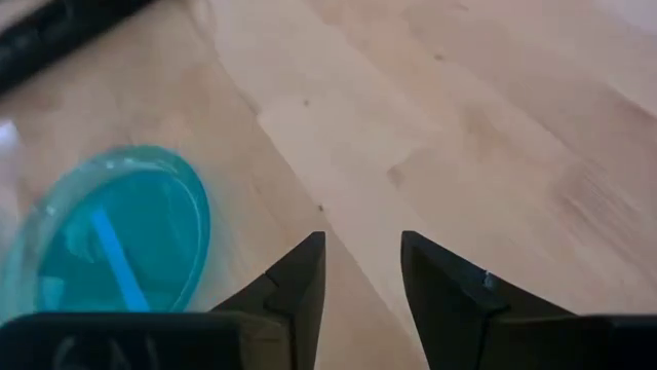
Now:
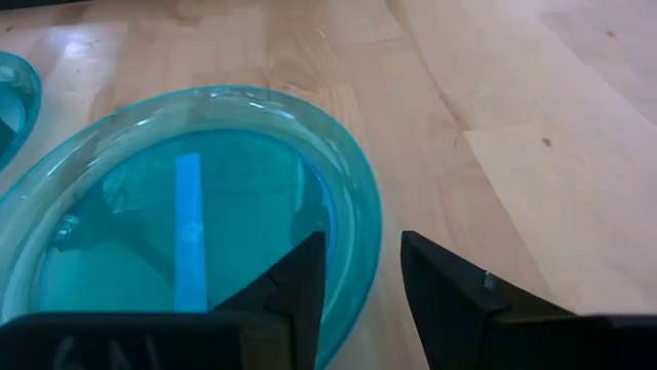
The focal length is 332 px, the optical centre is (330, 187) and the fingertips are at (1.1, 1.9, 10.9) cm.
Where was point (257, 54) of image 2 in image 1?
[113, 114]
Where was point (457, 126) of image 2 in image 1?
[252, 115]
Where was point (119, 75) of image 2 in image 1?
[24, 170]
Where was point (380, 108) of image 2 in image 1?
[205, 124]
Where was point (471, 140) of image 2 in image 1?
[261, 121]
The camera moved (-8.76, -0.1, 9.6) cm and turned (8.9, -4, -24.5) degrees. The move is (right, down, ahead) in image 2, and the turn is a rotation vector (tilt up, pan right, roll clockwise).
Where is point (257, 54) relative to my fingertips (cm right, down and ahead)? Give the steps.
Same point in image 1: (113, 114)
Lens distortion: small
Without the rotation = (113, 114) rotated by (-8.9, 4, 24.5) degrees = (187, 95)
Shift in x = 187 - 257 = -70 px
Pixels from centre = 187 - 330 = -143 px
Depth = (focal length * move right - pixels from centre * move ahead) / shift = (332 * (-8.76) - (-143) * 9.6) / (-70) = (-2908.32 - (-1372.8)) / (-70) = -1535.52 / (-70) = 21.9 cm
Right of the camera = (x - centre x) * depth / focal length = (257 - 330) * 21.9 / 332 = -4.8 cm
Down from the camera = (y - centre y) * depth / focal length = (54 - 187) * 21.9 / 332 = -8.8 cm
From the fingertips = (right, down, depth) - fingertips = (-4.8, -8.8, 21.9) - (1.1, 1.9, 10.9) = (-5.9, -10.7, 11.0) cm
Between the fingers? no
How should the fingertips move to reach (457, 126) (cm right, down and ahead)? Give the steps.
Same point in image 1: (252, 115)
Lens distortion: small
Without the rotation = (252, 115) rotated by (-8.9, 4, 24.5) degrees = (302, 147)
Shift in x = 302 - 457 = -155 px
Pixels from centre = 302 - 330 = -28 px
Depth = (focal length * move right - pixels from centre * move ahead) / shift = (332 * (-8.76) - (-28) * 9.6) / (-155) = (-2908.32 - (-268.8)) / (-155) = -2639.52 / (-155) = 17.0 cm
Right of the camera = (x - centre x) * depth / focal length = (457 - 330) * 17.0 / 332 = 6.5 cm
Down from the camera = (y - centre y) * depth / focal length = (126 - 187) * 17.0 / 332 = -3.1 cm
From the fingertips = (right, down, depth) - fingertips = (6.5, -3.1, 17.0) - (1.1, 1.9, 10.9) = (5.4, -5.0, 6.1) cm
Between the fingers? no
